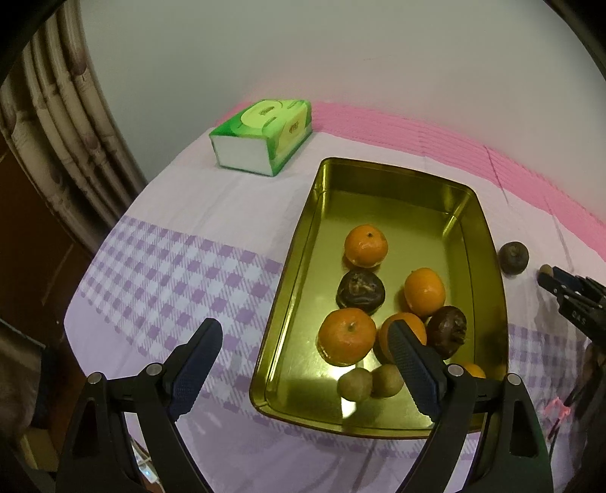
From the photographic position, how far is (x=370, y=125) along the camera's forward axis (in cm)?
38.0

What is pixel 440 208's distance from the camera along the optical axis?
0.249m

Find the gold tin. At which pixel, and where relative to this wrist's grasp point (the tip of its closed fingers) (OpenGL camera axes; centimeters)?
(383,178), offset (9.0, 12.2, -11.1)

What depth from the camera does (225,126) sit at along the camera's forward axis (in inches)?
10.92

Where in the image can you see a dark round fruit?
(513, 257)

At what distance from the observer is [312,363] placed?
173mm

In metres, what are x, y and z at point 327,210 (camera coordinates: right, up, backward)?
(0.027, 0.052, -0.259)

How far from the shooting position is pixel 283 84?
431 mm

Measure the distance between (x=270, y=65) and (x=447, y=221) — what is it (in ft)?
1.592

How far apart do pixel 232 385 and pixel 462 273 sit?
0.247 metres

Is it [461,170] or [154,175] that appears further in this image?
[154,175]

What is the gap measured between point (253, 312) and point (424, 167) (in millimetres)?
313

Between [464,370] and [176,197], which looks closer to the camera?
[464,370]

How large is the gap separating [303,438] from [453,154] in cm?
46.5

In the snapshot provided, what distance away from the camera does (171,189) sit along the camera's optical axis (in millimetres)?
310

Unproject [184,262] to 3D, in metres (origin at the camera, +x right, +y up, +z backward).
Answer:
(-0.129, -0.006, -0.232)

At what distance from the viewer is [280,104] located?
306 mm

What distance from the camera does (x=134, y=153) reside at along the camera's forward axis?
811 millimetres

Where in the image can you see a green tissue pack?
[261, 135]

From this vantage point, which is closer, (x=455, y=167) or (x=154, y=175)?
(x=455, y=167)

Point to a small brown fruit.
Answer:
(545, 269)
